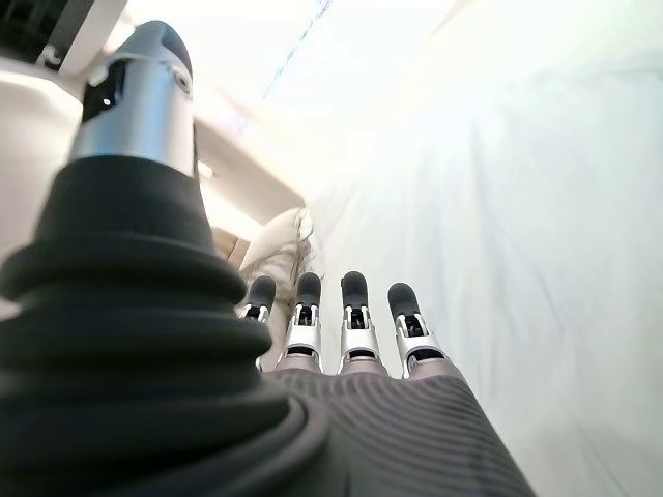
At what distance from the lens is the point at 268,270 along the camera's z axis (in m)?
1.079

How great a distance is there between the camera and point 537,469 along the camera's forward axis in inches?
8.37

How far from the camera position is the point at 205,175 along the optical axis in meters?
2.439

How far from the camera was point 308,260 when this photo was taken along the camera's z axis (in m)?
1.163

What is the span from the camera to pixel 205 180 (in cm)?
243.4

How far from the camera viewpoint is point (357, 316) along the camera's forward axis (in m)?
0.134
